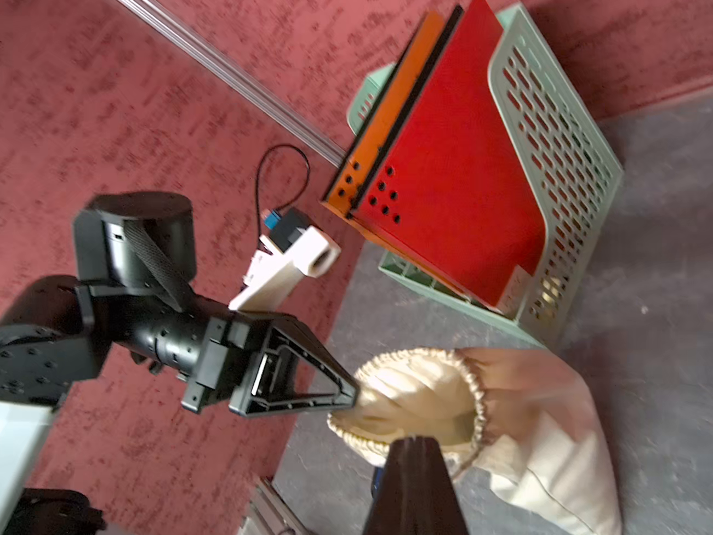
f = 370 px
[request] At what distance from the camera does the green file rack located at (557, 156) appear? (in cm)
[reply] It's roughly 39.1 centimetres from the lens.
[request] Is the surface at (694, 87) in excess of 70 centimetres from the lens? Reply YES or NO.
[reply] NO.
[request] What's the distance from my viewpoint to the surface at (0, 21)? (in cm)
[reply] It's about 67.4 centimetres away.
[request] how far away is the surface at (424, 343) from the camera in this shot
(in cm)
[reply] Roughly 64.0 centimetres.
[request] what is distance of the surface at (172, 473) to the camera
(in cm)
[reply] The surface at (172, 473) sits about 80.3 centimetres away.
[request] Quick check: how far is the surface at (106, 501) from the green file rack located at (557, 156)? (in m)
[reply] Roughly 0.911 metres in a straight line.
